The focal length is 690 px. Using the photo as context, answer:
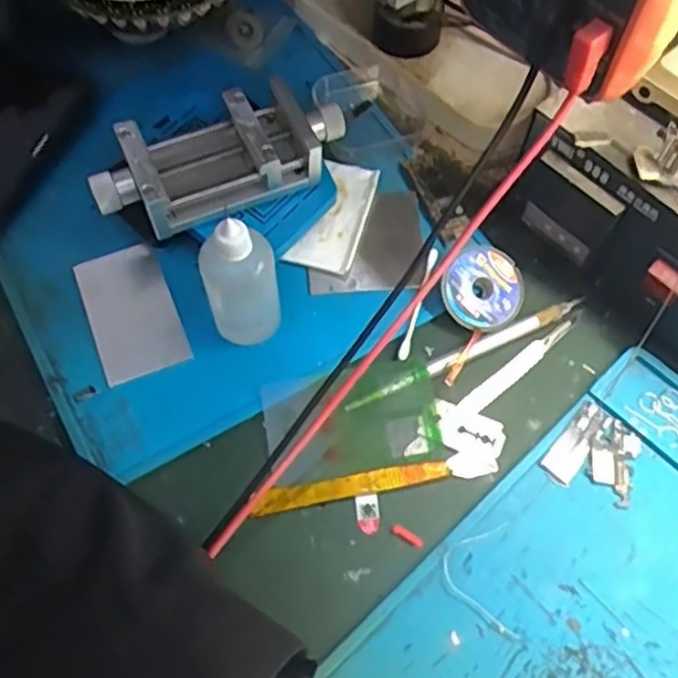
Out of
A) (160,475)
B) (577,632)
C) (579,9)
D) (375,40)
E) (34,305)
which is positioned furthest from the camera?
(375,40)

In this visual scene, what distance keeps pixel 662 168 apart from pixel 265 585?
0.257 meters

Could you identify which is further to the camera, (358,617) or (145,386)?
(145,386)

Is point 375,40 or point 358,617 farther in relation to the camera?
point 375,40

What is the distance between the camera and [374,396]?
0.344 meters

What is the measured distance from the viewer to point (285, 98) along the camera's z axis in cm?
36.4

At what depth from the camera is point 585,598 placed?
30.5 cm

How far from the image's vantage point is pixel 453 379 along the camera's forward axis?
343 mm

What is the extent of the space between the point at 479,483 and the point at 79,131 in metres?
0.316

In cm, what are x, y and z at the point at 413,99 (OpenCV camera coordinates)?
(4.7, -15.1, 43.0)

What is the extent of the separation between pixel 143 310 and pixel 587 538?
0.273 metres

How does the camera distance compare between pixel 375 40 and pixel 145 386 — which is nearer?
pixel 145 386

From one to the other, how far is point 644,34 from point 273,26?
0.936 ft

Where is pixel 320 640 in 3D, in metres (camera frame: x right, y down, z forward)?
(-0.008, 0.130, 0.295)

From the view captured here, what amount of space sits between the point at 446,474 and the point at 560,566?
2.55 inches

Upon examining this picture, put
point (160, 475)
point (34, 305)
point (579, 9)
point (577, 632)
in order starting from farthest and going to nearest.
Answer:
point (34, 305) > point (160, 475) > point (577, 632) > point (579, 9)

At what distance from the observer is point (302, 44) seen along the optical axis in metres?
0.457

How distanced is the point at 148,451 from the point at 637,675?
240 mm

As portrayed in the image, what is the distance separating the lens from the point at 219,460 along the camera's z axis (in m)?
0.336

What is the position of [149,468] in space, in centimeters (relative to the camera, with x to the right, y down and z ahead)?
(-9.2, 6.3, 33.2)

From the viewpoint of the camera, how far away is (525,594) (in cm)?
30.5

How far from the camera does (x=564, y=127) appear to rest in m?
0.316

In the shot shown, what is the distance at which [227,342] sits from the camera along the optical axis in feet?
1.183
